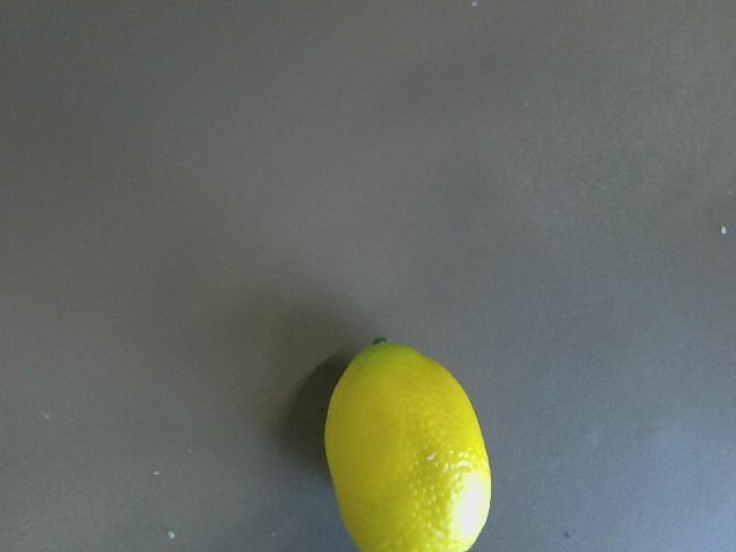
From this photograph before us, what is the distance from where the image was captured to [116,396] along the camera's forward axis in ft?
0.819

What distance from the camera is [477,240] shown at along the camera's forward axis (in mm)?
260

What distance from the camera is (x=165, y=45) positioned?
0.262 m

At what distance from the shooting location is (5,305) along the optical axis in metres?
0.251

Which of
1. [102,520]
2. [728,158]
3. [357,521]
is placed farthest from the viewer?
[728,158]

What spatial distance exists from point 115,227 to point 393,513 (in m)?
0.181

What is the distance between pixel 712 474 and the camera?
0.256m

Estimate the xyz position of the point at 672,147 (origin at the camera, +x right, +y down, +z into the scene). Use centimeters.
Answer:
(15.3, -6.4, 26.7)

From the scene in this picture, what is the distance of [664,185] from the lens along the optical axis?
0.265m

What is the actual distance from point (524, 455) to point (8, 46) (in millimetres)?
321

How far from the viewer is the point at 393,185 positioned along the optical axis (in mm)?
260

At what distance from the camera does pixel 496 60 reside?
0.267 m

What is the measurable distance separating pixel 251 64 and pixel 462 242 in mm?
136

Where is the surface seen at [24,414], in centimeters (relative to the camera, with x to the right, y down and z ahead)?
(-16.1, 6.6, 24.8)

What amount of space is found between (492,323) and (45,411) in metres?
0.216

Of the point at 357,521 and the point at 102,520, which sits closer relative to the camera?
the point at 357,521

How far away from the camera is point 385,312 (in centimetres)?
25.5

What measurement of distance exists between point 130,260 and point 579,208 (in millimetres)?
220

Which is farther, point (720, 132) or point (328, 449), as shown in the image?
point (720, 132)

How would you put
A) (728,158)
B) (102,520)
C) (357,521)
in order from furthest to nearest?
1. (728,158)
2. (102,520)
3. (357,521)

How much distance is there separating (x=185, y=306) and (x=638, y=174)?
9.14 inches

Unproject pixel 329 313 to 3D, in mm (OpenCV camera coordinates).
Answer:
(-19, 19, 254)

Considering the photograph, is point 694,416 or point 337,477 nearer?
point 337,477
